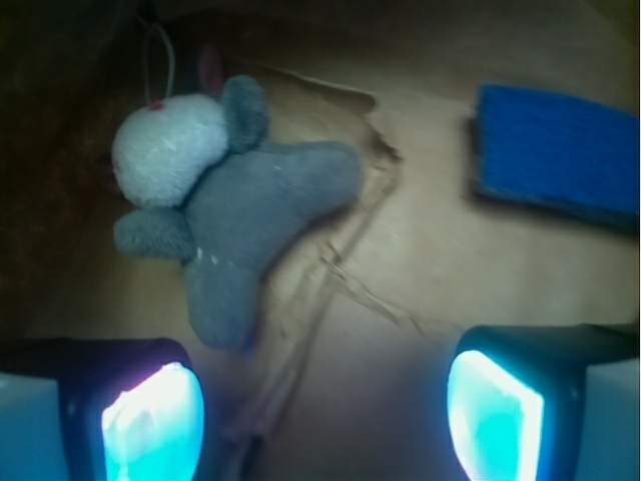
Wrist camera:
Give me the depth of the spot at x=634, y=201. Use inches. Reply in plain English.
Seen from the camera, the spot at x=634, y=201 lies at a depth of 3.1 inches.

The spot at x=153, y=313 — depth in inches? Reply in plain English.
The distance from the camera to the spot at x=153, y=313 comes out to 3.9 inches.

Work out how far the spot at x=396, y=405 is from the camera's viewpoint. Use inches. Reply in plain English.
The distance from the camera to the spot at x=396, y=405 is 3.6 inches.

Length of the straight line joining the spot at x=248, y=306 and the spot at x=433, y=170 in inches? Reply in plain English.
In the real scene, the spot at x=248, y=306 and the spot at x=433, y=170 are separated by 2.6 inches, point to point.

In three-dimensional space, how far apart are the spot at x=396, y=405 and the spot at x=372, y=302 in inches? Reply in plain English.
A string stretched from the spot at x=396, y=405 to the spot at x=372, y=302 would measure 1.2 inches.

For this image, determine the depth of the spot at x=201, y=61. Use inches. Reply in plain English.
The estimated depth of the spot at x=201, y=61 from the camera is 3.9 inches.

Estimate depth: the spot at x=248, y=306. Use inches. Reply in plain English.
The depth at the spot at x=248, y=306 is 3.1 inches.

